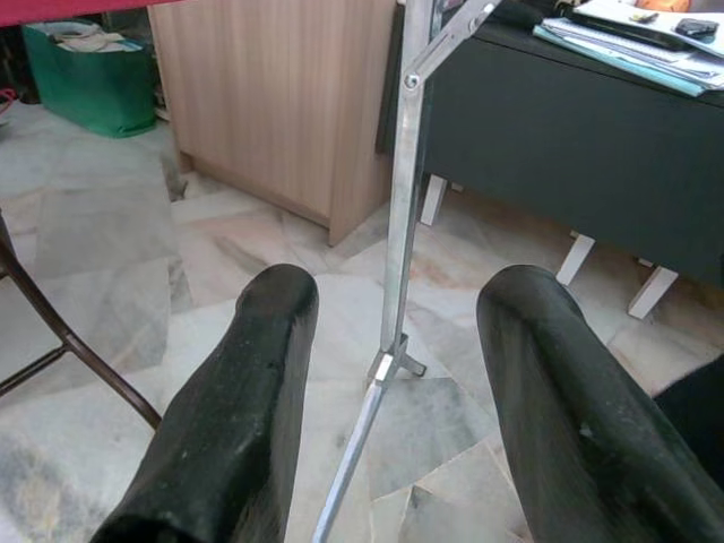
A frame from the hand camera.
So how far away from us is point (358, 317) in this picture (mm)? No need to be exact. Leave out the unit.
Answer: 1001
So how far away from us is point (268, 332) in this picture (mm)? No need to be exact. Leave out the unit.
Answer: 76
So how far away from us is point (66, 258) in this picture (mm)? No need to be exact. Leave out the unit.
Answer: 1023
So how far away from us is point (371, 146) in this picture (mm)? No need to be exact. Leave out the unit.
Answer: 1095
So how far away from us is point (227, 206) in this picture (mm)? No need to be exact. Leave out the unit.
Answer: 1226
